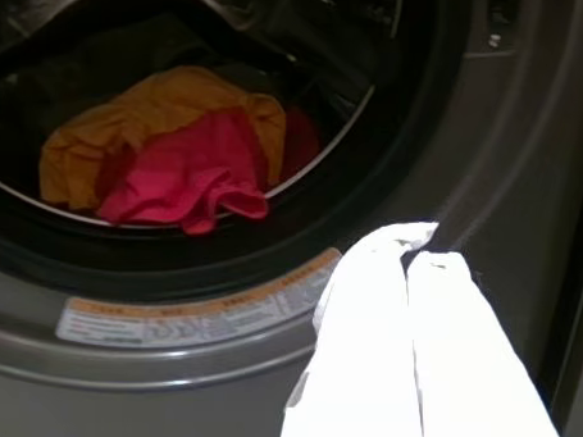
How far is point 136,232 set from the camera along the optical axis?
0.718 metres

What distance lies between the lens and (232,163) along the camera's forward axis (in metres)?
0.738

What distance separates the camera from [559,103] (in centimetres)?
61.9

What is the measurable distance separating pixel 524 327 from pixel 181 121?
414 millimetres

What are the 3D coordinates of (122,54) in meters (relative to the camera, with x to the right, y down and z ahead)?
(-0.199, -0.192, 1.032)

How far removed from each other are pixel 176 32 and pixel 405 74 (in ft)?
1.493

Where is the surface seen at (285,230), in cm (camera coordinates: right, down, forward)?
(-0.5, 1.1, 69.4)

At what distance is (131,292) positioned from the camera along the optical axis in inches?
25.98

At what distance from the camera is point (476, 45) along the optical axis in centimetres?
62.3

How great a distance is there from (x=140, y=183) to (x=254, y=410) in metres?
0.214

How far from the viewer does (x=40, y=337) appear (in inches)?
25.80

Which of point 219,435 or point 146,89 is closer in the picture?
point 219,435

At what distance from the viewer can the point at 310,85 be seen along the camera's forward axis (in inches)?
40.73

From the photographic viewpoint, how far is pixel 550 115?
623 mm

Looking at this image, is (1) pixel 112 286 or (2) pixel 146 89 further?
(2) pixel 146 89

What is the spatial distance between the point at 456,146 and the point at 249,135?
0.203m

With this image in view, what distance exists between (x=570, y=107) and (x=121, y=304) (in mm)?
373

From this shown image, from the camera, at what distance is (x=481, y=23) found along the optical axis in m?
0.617

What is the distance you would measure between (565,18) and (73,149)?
526 millimetres

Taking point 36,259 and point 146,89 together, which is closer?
point 36,259

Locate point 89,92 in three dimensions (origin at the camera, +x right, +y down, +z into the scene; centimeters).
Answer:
(-23.4, -14.3, 100.8)
